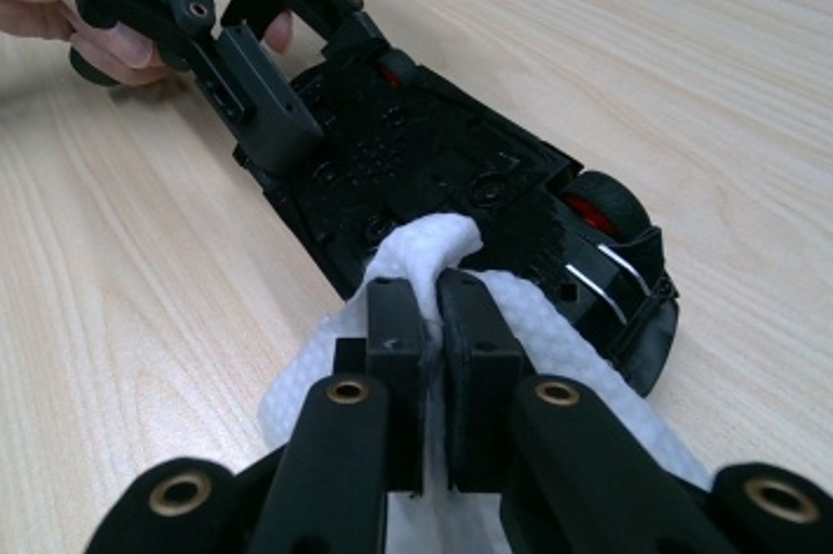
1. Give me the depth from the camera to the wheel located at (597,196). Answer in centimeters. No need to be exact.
10
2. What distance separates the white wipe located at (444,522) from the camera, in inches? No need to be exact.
3
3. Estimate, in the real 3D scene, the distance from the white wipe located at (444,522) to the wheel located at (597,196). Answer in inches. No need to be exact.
3
